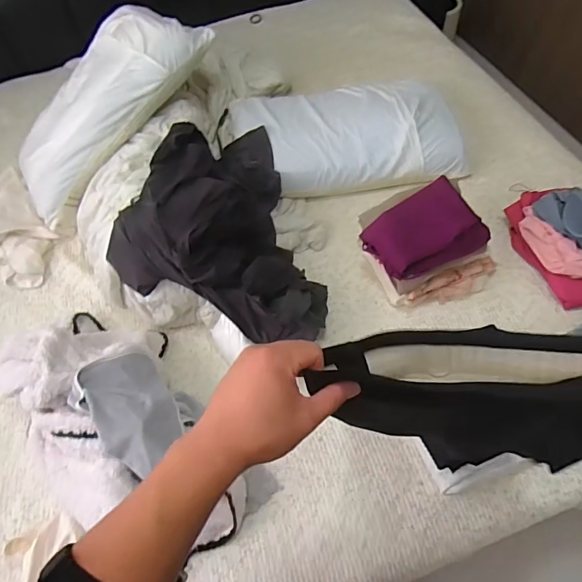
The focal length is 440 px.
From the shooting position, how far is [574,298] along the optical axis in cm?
103.9

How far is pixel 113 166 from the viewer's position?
1.167 m

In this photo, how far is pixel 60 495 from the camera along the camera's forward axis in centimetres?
86.2

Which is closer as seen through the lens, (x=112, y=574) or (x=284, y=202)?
(x=112, y=574)

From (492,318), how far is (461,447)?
0.382m

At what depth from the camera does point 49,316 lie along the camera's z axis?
114.7 cm

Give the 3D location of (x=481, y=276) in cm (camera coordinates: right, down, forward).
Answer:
(46.3, -3.4, 107.5)

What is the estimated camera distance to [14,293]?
3.902 feet

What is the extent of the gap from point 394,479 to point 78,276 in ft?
3.096

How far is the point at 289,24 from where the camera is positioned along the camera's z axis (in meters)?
1.814

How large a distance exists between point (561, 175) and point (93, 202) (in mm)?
1277

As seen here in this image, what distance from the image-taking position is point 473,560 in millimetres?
1271

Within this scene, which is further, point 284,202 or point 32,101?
point 32,101

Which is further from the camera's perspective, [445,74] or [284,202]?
[445,74]

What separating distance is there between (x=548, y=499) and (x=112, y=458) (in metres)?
0.817

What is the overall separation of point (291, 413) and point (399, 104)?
1.191m

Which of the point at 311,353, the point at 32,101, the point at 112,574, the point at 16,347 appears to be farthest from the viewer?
the point at 32,101

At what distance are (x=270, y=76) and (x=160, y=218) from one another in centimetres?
80.8

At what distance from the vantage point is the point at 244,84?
1455 mm

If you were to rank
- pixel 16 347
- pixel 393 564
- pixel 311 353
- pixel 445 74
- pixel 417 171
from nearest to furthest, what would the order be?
pixel 311 353 → pixel 393 564 → pixel 16 347 → pixel 417 171 → pixel 445 74

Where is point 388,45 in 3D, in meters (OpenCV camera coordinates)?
(0.364, -0.911, 1.651)

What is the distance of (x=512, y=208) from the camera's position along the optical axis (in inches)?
45.56

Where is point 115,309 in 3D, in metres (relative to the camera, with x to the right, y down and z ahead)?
(-0.448, 0.047, 1.127)
